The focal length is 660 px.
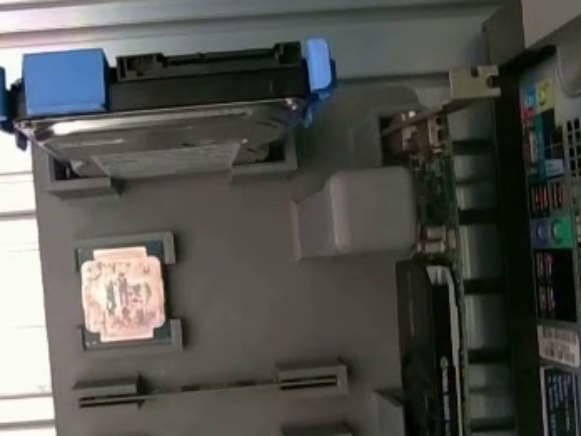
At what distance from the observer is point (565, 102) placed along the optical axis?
1.112 ft

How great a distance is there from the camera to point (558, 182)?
0.35 metres

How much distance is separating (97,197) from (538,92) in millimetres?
237

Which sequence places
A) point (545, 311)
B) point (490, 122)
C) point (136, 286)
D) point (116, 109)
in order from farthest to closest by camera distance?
point (490, 122)
point (545, 311)
point (136, 286)
point (116, 109)

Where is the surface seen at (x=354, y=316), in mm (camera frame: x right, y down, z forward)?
(34, 54, 367)

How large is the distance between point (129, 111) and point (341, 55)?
0.20 metres

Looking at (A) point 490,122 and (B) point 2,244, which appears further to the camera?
(A) point 490,122

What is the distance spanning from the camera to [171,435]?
1.152ft

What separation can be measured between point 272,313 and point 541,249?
0.478 feet

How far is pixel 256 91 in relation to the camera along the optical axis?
0.723 feet

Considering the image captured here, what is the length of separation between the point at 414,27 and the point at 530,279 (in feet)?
0.51

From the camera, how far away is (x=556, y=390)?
36.4 centimetres

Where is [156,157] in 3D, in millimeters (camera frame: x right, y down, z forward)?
(-58, -26, 278)

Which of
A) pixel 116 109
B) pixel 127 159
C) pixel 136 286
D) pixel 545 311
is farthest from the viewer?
pixel 545 311

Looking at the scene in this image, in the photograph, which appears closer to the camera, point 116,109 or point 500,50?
point 116,109

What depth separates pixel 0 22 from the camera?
358 mm

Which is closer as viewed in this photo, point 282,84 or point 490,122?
point 282,84

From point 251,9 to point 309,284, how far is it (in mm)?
159

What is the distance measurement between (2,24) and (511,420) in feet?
1.20

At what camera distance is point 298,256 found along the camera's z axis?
36.4 centimetres

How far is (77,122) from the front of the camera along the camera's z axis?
0.21 m

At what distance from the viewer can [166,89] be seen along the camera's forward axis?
0.709 feet

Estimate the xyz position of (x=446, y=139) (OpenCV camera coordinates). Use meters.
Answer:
(0.067, -0.034, 0.302)
